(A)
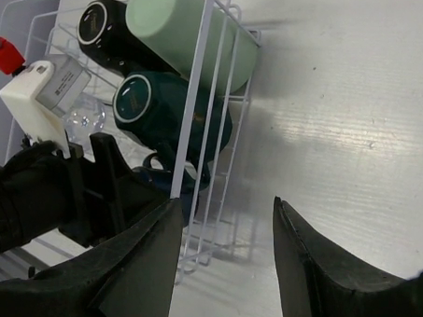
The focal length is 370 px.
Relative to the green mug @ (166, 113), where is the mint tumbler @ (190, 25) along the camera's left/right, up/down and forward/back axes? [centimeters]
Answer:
right: 2.3 cm, up: 7.6 cm, back: 1.2 cm
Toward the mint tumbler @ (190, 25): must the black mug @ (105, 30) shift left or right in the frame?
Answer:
right
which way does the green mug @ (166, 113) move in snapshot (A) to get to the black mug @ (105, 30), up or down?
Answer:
up
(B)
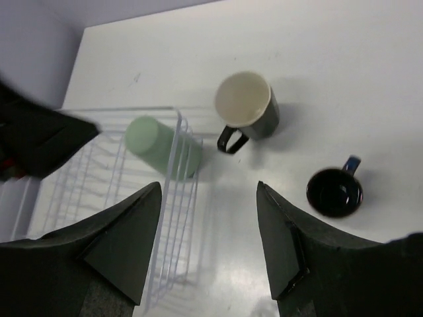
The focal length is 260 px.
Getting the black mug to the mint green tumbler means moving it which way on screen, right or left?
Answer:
left
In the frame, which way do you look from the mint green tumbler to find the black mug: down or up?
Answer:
down
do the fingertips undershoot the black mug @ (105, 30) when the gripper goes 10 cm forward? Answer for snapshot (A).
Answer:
yes
